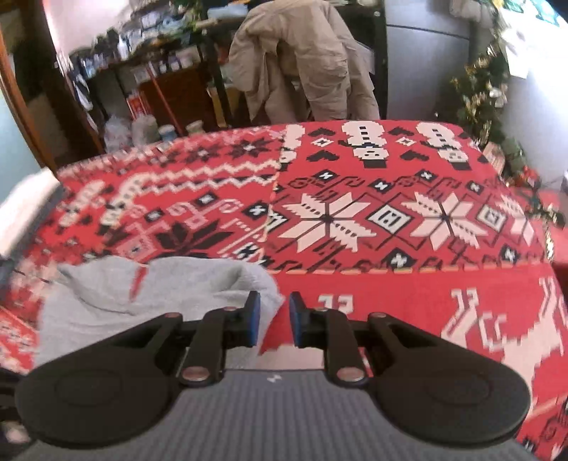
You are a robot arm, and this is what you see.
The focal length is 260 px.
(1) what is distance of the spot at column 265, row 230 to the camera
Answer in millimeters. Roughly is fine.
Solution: 267 mm
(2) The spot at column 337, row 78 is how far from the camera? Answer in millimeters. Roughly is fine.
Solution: 876 mm
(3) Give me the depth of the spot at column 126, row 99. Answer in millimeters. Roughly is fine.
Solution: 1518 mm
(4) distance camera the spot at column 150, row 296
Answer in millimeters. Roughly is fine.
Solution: 217 mm
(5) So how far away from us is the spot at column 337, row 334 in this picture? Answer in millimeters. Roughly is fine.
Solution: 75 mm
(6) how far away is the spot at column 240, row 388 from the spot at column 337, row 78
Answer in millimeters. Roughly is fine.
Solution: 1073 mm
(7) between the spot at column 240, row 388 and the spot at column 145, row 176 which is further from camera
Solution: the spot at column 145, row 176
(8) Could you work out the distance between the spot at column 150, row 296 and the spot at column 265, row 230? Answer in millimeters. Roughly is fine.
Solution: 130 mm
